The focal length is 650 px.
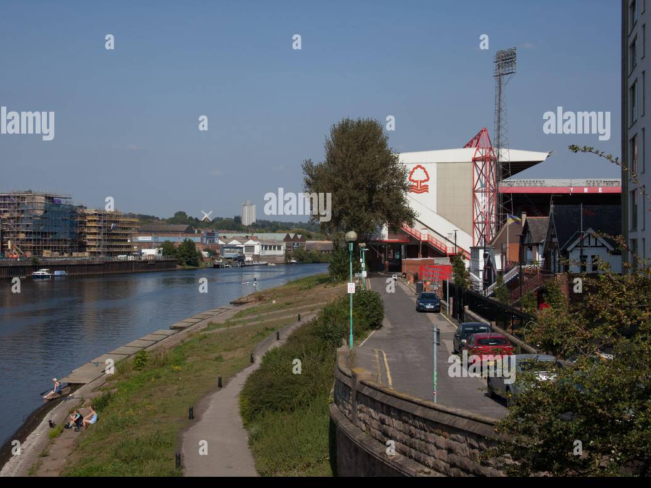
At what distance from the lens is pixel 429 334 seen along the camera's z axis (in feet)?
106

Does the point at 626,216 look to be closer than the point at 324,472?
No

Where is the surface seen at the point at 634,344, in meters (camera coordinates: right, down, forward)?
(3.67, 1.19, 7.94)

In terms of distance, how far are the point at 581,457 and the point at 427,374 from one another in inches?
582

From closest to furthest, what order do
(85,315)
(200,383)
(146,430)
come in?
(146,430) → (200,383) → (85,315)

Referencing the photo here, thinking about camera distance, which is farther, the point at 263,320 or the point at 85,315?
the point at 85,315

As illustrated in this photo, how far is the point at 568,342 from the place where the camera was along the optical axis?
8465mm

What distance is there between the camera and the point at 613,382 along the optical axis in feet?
24.3

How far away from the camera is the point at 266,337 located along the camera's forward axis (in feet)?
137

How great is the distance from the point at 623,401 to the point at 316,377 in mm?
19703

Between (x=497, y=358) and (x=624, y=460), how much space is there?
994 cm

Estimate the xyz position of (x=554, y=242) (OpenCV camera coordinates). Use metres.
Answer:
(15.61, -0.12, 45.28)

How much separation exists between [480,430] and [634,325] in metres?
2.73

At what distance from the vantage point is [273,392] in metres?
25.4

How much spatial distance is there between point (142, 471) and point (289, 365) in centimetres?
986

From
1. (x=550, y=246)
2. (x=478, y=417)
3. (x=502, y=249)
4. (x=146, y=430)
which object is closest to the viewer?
(x=478, y=417)

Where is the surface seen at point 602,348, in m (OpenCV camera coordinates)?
(4.00, 1.51, 9.63)

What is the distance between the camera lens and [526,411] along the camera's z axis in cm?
811

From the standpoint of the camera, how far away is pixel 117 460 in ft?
69.6

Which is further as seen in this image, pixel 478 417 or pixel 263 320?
pixel 263 320

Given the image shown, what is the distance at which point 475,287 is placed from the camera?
57.8m

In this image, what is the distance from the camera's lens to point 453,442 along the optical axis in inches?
428
